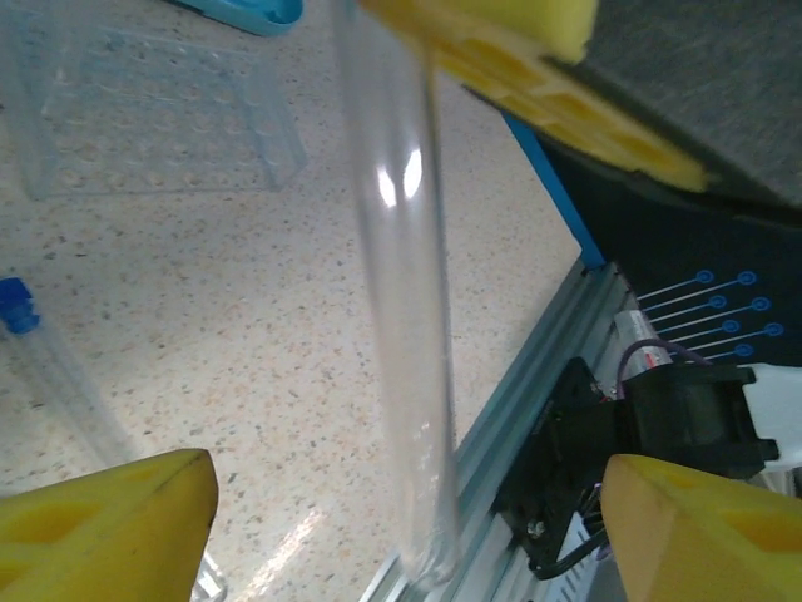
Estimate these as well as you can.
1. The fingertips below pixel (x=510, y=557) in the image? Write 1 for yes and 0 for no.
0
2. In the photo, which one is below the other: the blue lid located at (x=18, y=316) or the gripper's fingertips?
the gripper's fingertips
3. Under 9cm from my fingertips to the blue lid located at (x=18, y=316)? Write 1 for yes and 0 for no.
0
